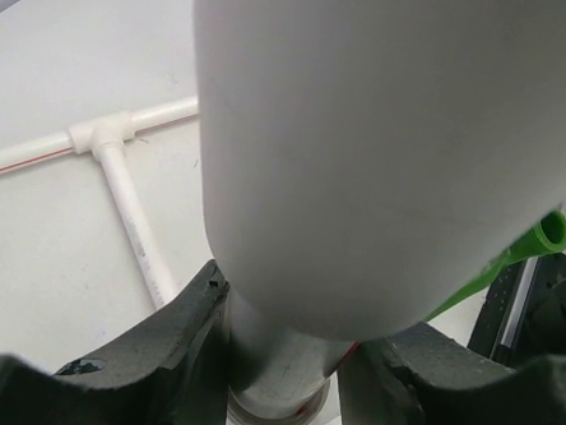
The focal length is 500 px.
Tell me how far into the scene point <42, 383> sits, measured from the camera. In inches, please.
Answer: 1.3 inches.
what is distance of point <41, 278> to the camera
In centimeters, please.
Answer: 45.8 centimeters.
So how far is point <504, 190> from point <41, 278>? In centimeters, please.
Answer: 47.0 centimeters.
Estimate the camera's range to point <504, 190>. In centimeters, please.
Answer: 6.3 centimeters.
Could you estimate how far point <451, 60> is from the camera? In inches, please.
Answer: 2.0 inches.
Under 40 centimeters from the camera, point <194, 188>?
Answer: No.
